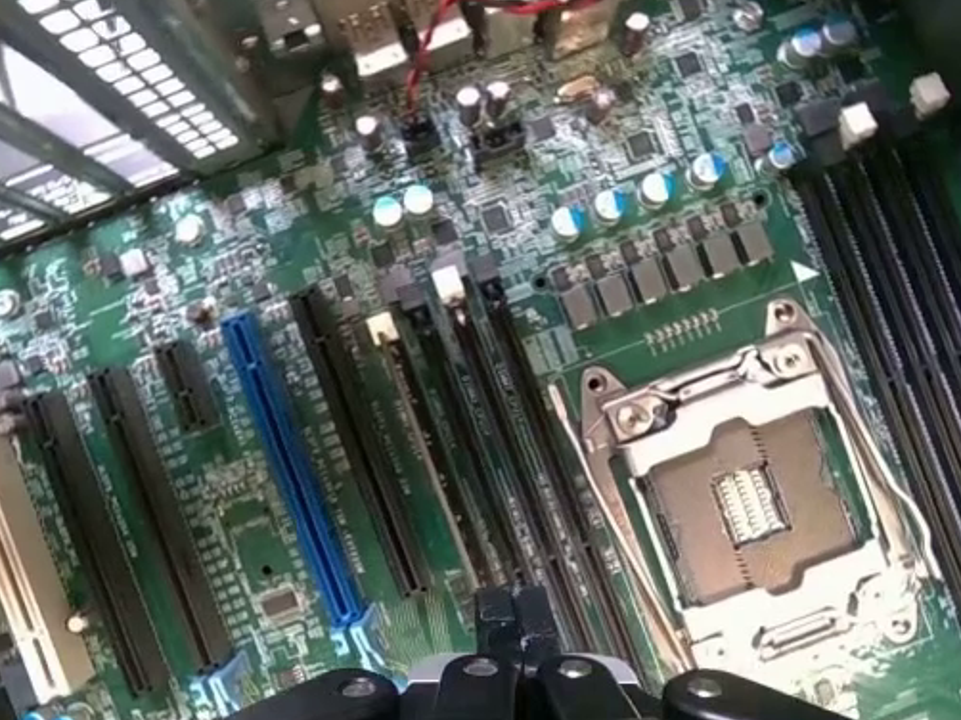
**Question:** Suppose a fan blew on the square metal-framed CPU socket from the side that faces the centre of the picture. Which way would it get pushed, right or left?
1: left
2: right
**Answer:** 2

**Question:** If this image were split down the middle into two tiles, which tile would lack the square metal-framed CPU socket, right or left?
1: left
2: right
**Answer:** 1

